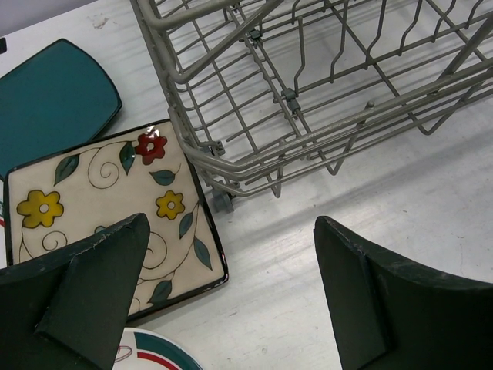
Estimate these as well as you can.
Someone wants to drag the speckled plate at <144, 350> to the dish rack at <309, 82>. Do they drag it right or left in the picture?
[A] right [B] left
[A] right
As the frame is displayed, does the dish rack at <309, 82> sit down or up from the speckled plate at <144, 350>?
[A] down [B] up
[B] up
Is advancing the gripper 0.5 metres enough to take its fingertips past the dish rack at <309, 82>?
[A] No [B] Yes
[B] Yes
